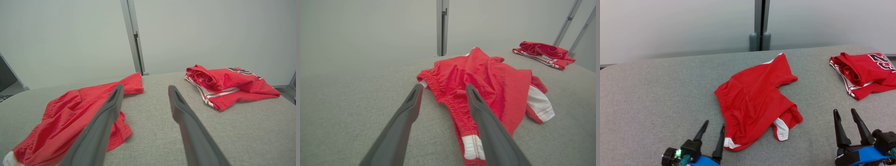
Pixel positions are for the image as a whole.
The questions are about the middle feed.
is the jersey @ (542,51) thinner than 7.9 centimetres across
Yes or no?
Yes.

Pick the farther one: the garment @ (497,80) or the jersey @ (542,51).
The jersey.

Looking at this picture, how long is the jersey @ (542,51)? In cm, please. Roughly is fine. Say it as you would aloud.
Twenty-one centimetres.

How far is the jersey @ (542,51) from the garment @ (497,80)? In cm, please. Roughly is fine. Say it as you would aloud.
Thirty-two centimetres.

